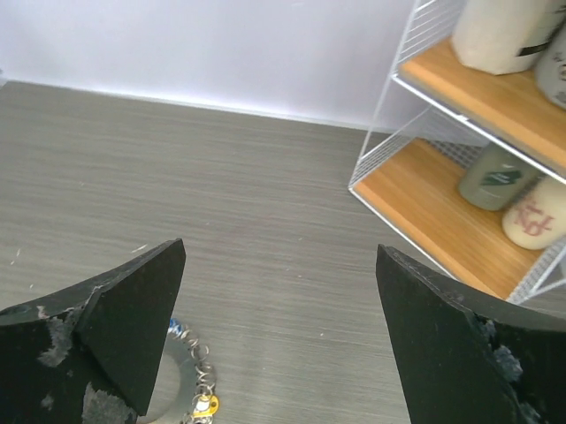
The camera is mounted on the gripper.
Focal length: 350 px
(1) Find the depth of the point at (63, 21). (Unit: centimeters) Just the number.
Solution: 61.8
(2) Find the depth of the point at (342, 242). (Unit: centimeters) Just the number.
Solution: 56.1
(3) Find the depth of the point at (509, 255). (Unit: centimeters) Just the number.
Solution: 54.4
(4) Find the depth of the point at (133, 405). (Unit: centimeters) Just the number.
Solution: 10.3
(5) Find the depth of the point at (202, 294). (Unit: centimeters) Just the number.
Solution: 51.0
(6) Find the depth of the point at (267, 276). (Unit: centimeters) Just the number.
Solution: 52.8
